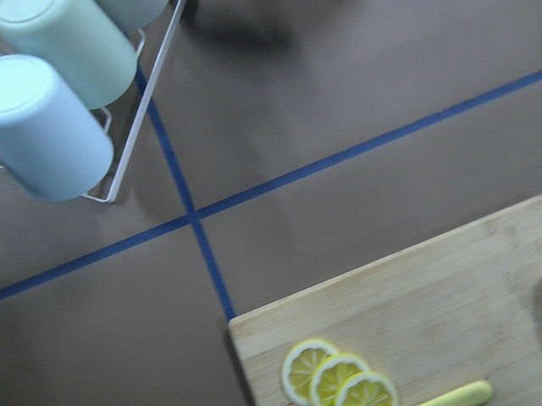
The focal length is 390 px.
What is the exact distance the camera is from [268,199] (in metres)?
0.392

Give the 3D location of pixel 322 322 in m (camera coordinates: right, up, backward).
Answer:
(0.048, -0.111, -0.373)

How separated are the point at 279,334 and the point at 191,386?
0.098m

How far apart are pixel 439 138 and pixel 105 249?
0.351 m

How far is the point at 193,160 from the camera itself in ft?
1.296

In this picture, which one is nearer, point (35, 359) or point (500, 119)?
point (35, 359)

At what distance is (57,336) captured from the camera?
14.89 inches

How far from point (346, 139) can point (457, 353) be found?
0.231m

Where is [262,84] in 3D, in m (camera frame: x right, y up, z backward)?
(-0.009, 0.124, -0.402)

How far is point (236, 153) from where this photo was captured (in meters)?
0.396

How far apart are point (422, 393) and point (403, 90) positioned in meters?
0.296

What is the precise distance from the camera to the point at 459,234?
37.7 cm

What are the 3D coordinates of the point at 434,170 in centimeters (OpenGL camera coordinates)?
(16.4, 3.5, -39.7)

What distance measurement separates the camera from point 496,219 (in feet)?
1.242

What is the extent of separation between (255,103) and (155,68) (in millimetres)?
107

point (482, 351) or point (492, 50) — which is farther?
point (492, 50)

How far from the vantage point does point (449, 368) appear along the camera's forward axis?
0.370 meters

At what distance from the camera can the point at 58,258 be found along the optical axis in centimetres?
38.5

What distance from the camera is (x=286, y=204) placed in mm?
392

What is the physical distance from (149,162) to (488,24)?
0.378m
